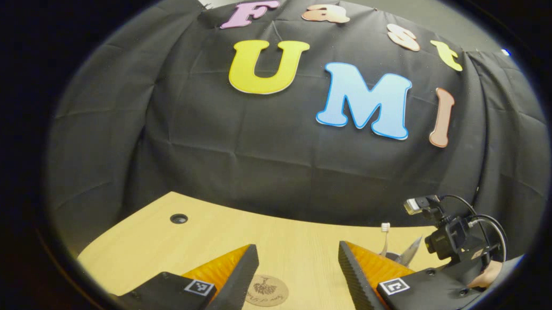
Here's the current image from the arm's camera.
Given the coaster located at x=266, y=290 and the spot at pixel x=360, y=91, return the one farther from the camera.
The spot at pixel x=360, y=91

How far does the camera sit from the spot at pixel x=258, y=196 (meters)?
About 0.74 meters

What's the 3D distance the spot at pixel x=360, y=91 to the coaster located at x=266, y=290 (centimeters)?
About 84 centimeters

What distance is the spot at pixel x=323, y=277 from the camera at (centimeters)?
About 29 centimeters

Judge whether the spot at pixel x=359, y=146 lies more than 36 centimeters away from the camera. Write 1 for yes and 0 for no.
1

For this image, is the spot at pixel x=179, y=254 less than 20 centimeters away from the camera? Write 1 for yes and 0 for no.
0

